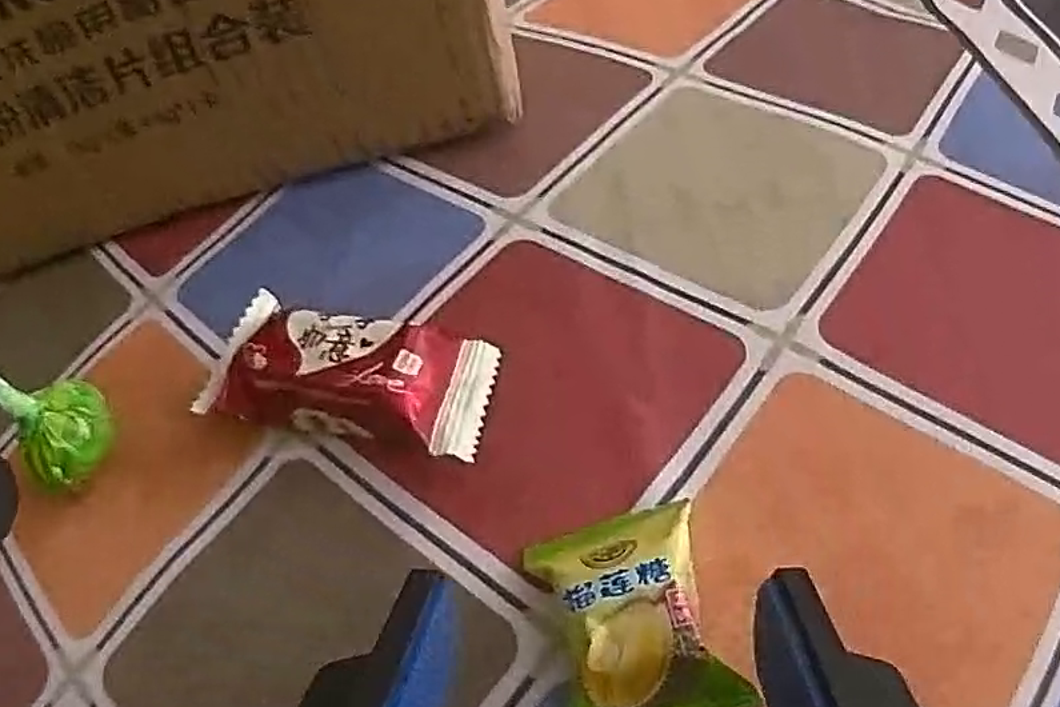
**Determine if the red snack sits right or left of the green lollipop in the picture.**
right

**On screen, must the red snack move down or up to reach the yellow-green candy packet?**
down

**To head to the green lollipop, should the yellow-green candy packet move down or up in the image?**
up

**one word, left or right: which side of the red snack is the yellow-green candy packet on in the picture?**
right

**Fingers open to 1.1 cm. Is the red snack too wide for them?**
yes

